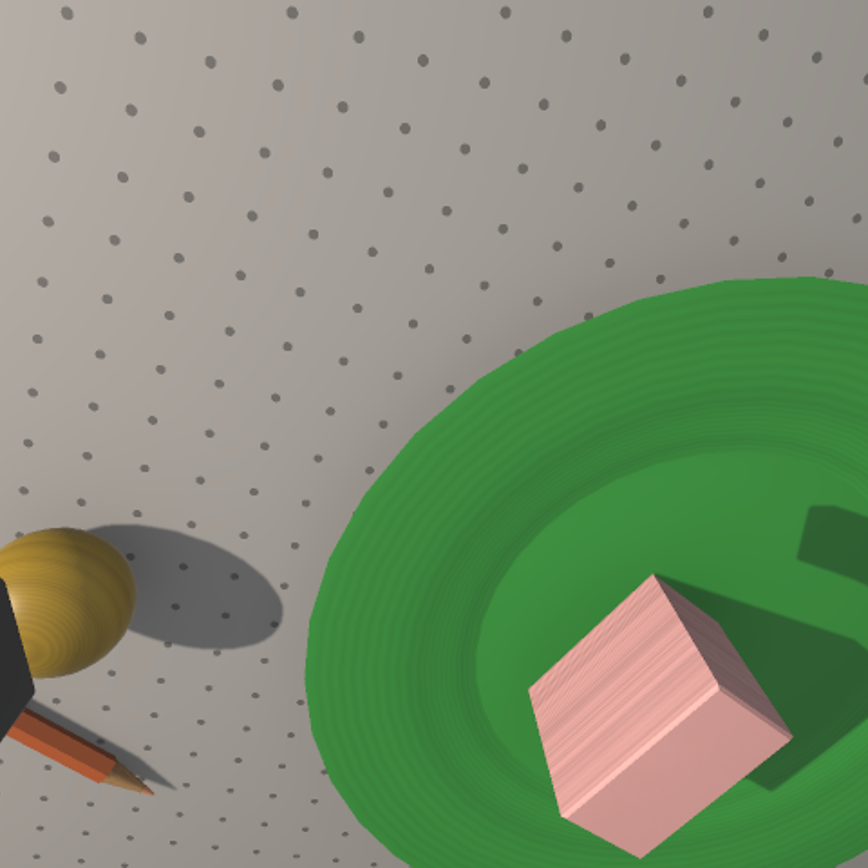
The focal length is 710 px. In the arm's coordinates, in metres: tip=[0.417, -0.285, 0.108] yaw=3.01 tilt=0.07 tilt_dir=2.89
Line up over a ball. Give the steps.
Ball: pixel (66, 597)
Spot straight below the gripper: (437, 329)
Offset right in the picture ≈ -0.095 m
Offset up in the picture ≈ -0.059 m
Picture right, in the arm's axes = (cos(yaw), sin(yaw)) = (cos(3.01), sin(3.01)) = (-0.991, 0.131)
Picture up, in the arm's axes = (-sin(yaw), cos(yaw)) = (-0.131, -0.991)
Move = offset right × picture right + offset up × picture up = -0.095 × (-0.991, 0.131) + (-0.059) × (-0.131, -0.991) = (0.102, 0.046) m
New position = tip + move = (0.417, -0.285) + (0.102, 0.046) = (0.519, -0.239) m
Distance to move = √(0.102² + 0.046²) = 0.112 m
Already lined up (within 0.02 m)? 0.112 ≥ 0.02, so no
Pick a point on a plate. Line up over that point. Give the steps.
Plate: pixel (726, 489)
Spot straight below the gripper: (437, 329)
Offset right in the picture ≈ 0.090 m
Offset up in the picture ≈ -0.050 m
Picture right, in the arm's axes = (cos(yaw), sin(yaw)) = (cos(3.01), sin(3.01)) = (-0.991, 0.131)
Picture up, in the arm's axes = (-sin(yaw), cos(yaw)) = (-0.131, -0.991)
Move = offset right × picture right + offset up × picture up = 0.090 × (-0.991, 0.131) + (-0.050) × (-0.131, -0.991) = (-0.083, 0.061) m
New position = tip + move = (0.417, -0.285) + (-0.083, 0.061) = (0.334, -0.224) m
Distance to move = √((-0.083)² + 0.061²) = 0.103 m
Already lined up (within 0.02 m)? 0.103 ≥ 0.02, so no
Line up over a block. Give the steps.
Block: pixel (651, 720)
Spot straight below the gripper: (437, 329)
Offset right in the picture ≈ 0.056 m
Offset up in the picture ≈ -0.096 m
Picture right, in the arm's axes = (cos(yaw), sin(yaw)) = (cos(3.01), sin(3.01)) = (-0.991, 0.131)
Picture up, in the arm's axes = (-sin(yaw), cos(yaw)) = (-0.131, -0.991)
Move = offset right × picture right + offset up × picture up = 0.056 × (-0.991, 0.131) + (-0.096) × (-0.131, -0.991) = (-0.043, 0.102) m
New position = tip + move = (0.417, -0.285) + (-0.043, 0.102) = (0.374, -0.183) m
Distance to move = √((-0.043)² + 0.102²) = 0.111 m
Already lined up (within 0.02 m)? 0.111 ≥ 0.02, so no
